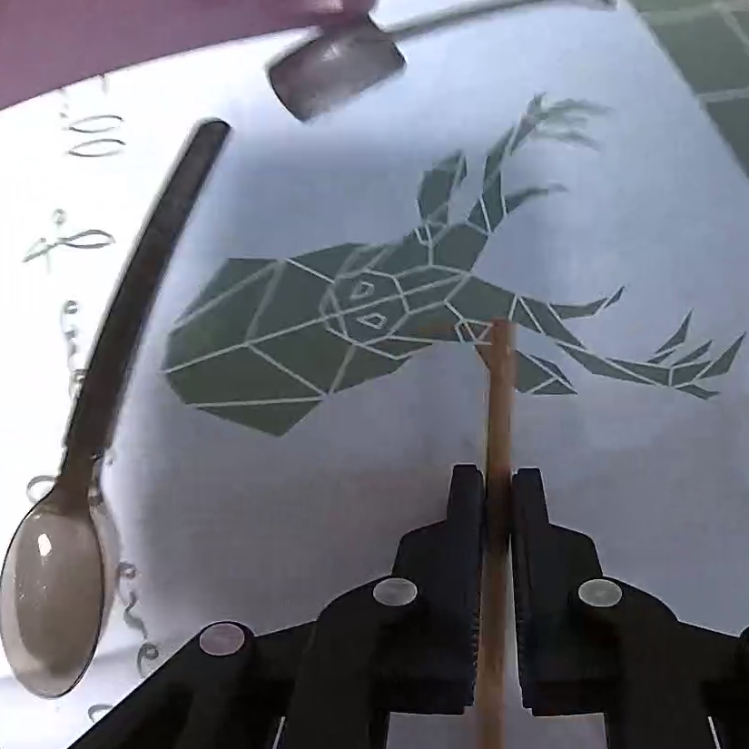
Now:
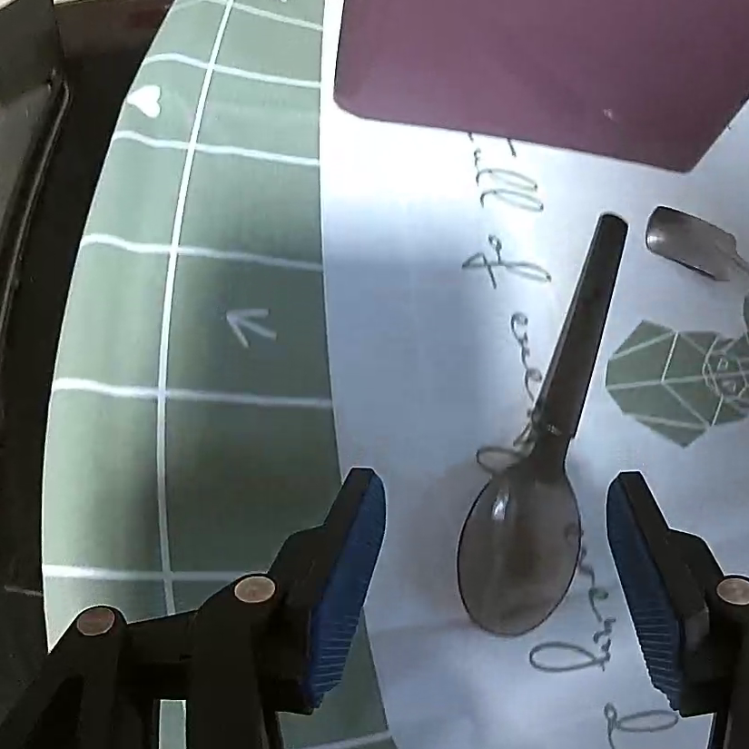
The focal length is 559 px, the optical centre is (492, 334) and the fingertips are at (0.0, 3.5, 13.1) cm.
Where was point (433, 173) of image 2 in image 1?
[18, 156]
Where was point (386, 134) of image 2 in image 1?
out of view
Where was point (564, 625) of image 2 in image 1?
[112, 684]
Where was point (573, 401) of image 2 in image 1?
[109, 405]
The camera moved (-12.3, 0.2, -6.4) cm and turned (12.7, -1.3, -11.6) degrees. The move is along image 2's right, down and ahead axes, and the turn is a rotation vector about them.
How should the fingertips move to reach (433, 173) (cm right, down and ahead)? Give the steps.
Match in image 1: (18, 156)
Lens distortion: too large to triangulate
Depth ≈ 21.0 cm
Right of the camera ≈ -2.3 cm
Down from the camera ≈ -6.2 cm
Offset = (right, down, depth) - fingertips = (-2.3, -6.2, 21.0) - (0.0, 3.5, 13.1) = (-2.3, -9.7, 7.9) cm
Between the fingers? no
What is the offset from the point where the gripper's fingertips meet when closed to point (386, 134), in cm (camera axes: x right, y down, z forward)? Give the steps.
Match in image 1: out of view, so can't triangulate
Depth ≈ 21.2 cm
Right of the camera ≈ -4.3 cm
Down from the camera ≈ -8.0 cm
Offset = (right, down, depth) - fingertips = (-4.3, -8.0, 21.2) - (0.0, 3.5, 13.1) = (-4.3, -11.5, 8.1) cm
Between the fingers? no
